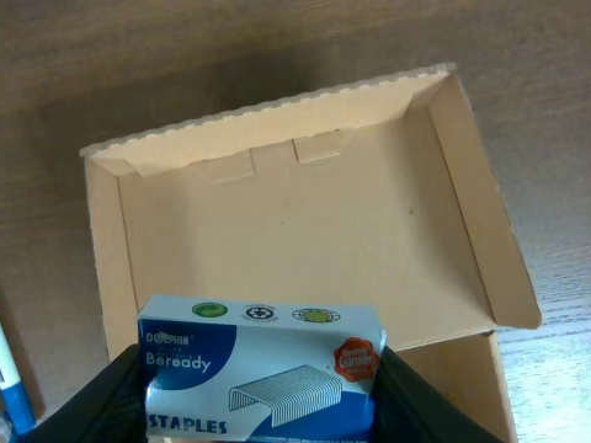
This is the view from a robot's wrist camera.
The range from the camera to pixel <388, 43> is 315 mm.
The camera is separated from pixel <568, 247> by 331 mm.
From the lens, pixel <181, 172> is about 233 mm away.
